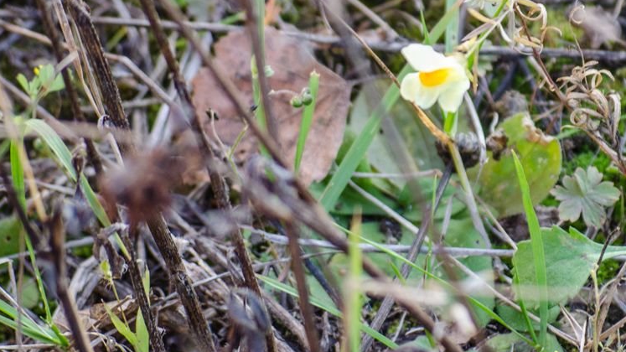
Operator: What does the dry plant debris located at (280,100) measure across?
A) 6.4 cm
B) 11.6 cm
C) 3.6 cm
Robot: C
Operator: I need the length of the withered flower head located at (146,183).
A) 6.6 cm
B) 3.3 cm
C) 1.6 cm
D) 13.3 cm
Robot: C
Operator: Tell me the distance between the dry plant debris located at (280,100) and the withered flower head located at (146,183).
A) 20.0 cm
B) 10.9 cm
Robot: B
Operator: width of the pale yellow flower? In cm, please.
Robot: 1.7 cm
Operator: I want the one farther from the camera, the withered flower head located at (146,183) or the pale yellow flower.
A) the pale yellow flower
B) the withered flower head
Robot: A
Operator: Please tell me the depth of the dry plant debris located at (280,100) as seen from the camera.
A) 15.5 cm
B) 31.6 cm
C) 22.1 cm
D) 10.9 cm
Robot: B
